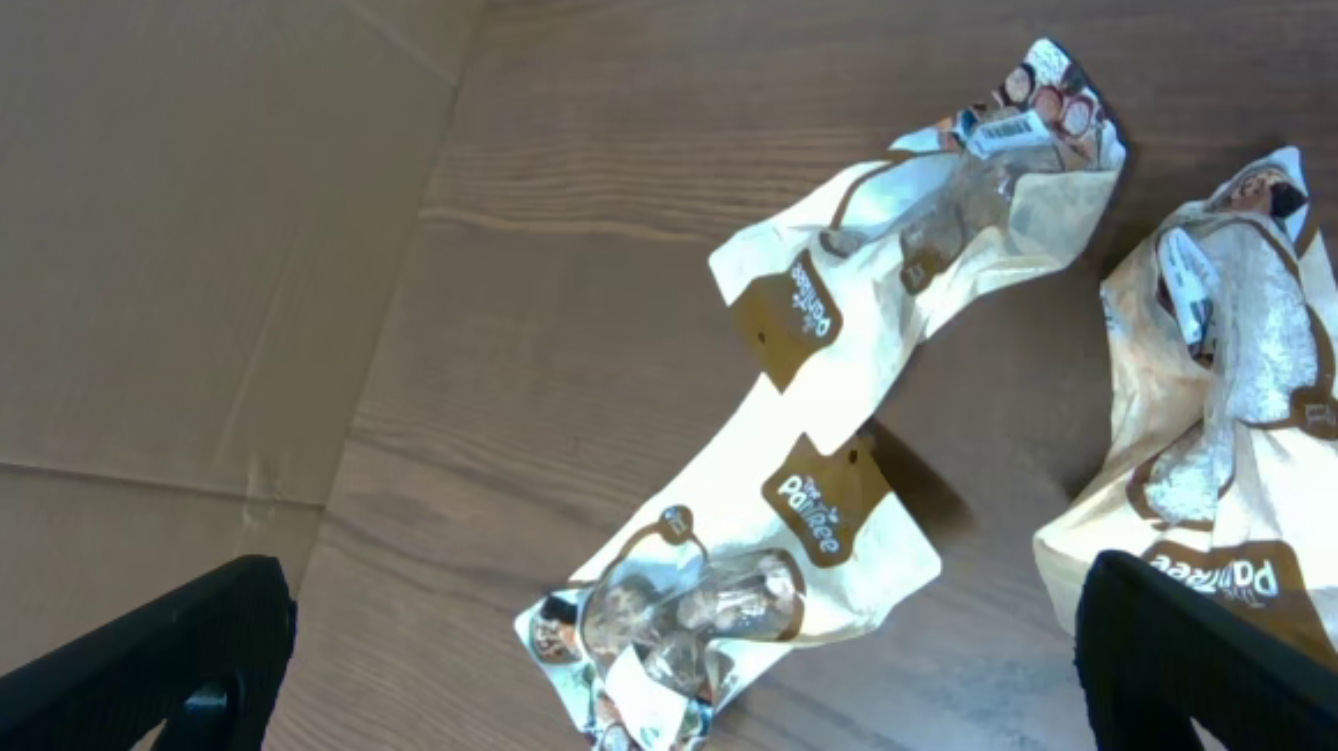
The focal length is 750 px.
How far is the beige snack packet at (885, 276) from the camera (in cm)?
36.9
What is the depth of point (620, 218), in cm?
53.9
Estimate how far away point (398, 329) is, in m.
0.626
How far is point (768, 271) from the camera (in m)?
0.452
